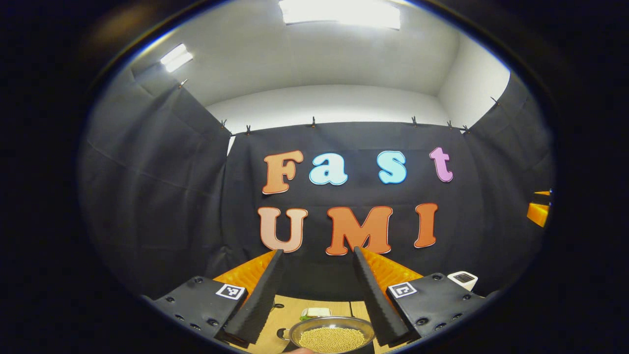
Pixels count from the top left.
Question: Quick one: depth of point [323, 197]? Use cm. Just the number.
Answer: 82.9

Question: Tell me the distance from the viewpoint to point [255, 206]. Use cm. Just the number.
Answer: 89.3

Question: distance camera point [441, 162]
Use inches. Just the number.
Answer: 29.4

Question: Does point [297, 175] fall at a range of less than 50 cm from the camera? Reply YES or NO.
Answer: NO

